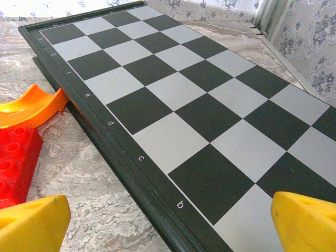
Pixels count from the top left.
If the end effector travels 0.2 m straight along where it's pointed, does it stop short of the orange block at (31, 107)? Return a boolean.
false
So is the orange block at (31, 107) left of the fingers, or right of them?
left
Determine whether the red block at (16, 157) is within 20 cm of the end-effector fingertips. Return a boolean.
true
